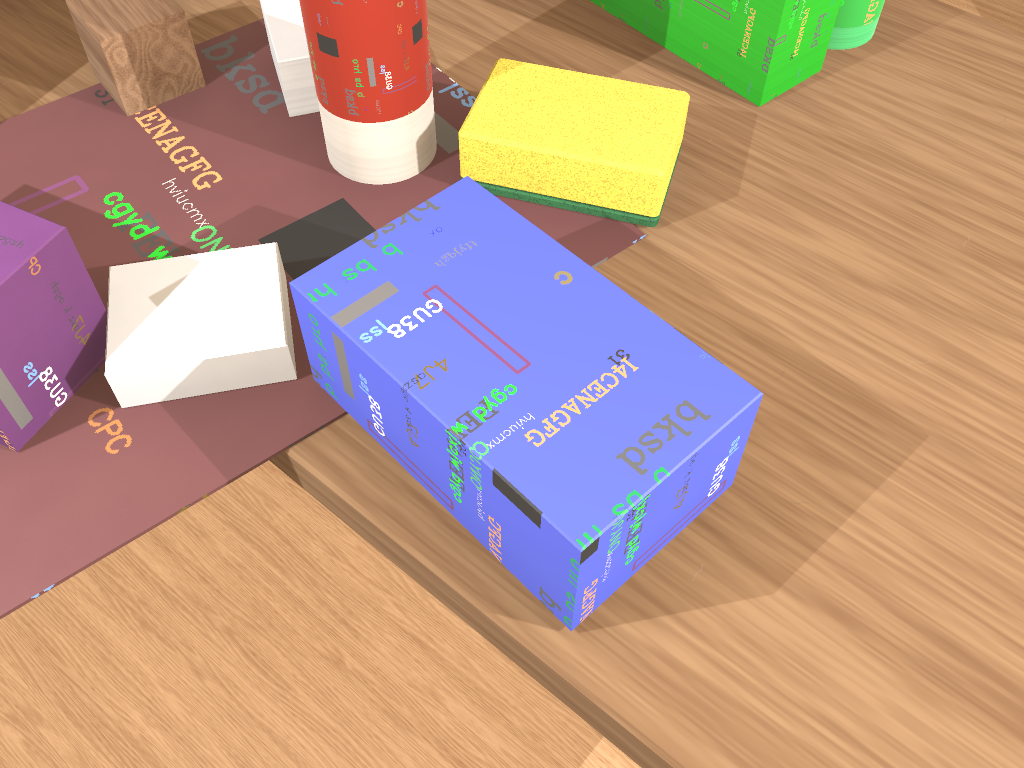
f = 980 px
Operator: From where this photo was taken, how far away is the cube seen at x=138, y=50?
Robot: approximately 53.4 cm
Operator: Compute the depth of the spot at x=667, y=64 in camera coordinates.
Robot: approximately 59.2 cm
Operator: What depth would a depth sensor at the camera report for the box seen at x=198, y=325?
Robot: approximately 42.8 cm
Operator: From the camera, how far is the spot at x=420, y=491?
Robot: approximately 40.9 cm
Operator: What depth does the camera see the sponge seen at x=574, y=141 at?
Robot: approximately 48.7 cm
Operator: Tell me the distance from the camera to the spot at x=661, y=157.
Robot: approximately 48.0 cm
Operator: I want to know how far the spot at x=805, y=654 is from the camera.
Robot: approximately 36.6 cm
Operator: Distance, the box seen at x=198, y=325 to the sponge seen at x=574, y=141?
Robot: approximately 20.2 cm
